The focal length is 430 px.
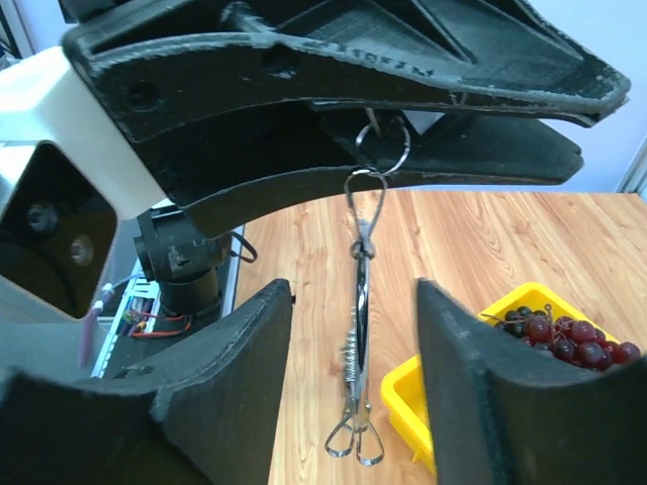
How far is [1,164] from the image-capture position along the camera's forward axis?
4.53 inches

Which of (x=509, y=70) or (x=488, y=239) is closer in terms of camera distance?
(x=509, y=70)

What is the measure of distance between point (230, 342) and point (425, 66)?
77 mm

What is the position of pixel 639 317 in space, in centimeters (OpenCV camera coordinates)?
(41.6, 9.9, 53.8)

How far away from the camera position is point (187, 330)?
0.496 meters

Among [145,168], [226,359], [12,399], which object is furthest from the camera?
[145,168]

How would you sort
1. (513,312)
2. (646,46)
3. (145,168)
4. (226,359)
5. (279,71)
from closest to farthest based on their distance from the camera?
(226,359) → (279,71) → (145,168) → (513,312) → (646,46)

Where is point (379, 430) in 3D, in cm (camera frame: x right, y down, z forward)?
(5.6, 18.5, 42.2)

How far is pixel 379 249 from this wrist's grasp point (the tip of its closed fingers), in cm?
47.9

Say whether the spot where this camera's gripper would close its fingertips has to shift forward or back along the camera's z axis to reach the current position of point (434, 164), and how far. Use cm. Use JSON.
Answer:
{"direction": "back", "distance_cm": 2.4}

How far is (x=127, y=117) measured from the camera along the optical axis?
4.14 inches

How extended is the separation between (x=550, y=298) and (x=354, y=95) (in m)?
0.459

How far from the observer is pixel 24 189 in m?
0.116

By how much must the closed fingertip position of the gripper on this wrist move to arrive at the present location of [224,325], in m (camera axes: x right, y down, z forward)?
(-0.028, 0.002, -0.046)

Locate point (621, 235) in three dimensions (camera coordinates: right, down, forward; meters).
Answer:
(0.485, -0.011, 0.666)

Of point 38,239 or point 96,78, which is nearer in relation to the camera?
point 96,78

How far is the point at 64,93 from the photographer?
0.119 m

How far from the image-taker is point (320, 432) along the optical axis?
1.373 ft

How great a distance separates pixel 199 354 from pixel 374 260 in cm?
52.6

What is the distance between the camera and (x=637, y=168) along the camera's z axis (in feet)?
2.524

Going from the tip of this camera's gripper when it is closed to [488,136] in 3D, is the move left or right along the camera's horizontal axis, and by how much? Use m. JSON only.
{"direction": "right", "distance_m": 0.045}

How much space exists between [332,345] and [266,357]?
398mm

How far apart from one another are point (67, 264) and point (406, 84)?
0.108m

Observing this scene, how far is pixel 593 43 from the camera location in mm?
638

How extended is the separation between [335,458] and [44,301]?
1.136 ft

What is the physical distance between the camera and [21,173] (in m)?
0.115
